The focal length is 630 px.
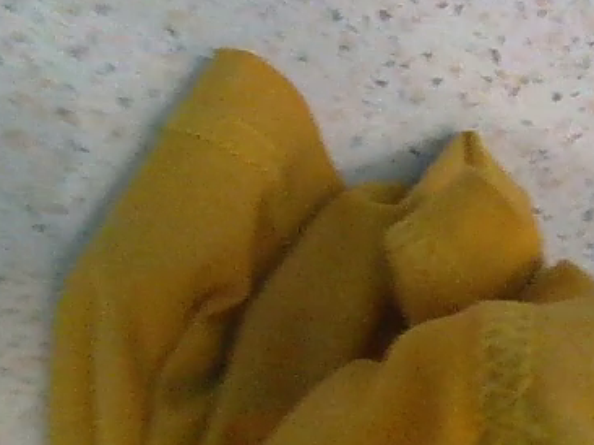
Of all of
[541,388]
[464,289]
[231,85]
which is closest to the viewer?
[541,388]

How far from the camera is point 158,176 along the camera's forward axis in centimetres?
12.5

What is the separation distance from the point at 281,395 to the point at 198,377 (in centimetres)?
1.8

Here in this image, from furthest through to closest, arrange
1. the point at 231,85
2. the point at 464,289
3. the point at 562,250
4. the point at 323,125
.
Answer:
the point at 562,250 > the point at 323,125 > the point at 231,85 > the point at 464,289

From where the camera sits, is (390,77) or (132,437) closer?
(132,437)

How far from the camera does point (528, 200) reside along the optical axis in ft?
0.591

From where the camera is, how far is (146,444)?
12.3cm

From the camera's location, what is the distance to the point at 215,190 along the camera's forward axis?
0.409 ft

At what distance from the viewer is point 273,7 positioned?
0.475 ft

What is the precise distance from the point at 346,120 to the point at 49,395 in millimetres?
91

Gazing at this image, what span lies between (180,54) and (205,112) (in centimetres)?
1.8

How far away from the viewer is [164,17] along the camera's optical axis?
135 mm

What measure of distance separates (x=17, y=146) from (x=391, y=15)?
0.091 meters

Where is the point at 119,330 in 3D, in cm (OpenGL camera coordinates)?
(-3.4, -2.1, -12.0)

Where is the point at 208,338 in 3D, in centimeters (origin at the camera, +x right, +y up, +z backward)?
(-1.8, -2.4, -13.0)

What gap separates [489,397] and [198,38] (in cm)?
9.8

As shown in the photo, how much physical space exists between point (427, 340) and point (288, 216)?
0.059 metres

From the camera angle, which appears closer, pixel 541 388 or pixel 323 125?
pixel 541 388

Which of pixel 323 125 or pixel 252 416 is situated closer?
pixel 252 416

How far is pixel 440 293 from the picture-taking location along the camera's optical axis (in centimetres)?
10.8

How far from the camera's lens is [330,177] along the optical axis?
147mm

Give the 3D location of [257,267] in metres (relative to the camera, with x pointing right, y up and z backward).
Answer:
(-0.008, -0.009, -0.133)

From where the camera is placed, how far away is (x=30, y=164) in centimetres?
12.7
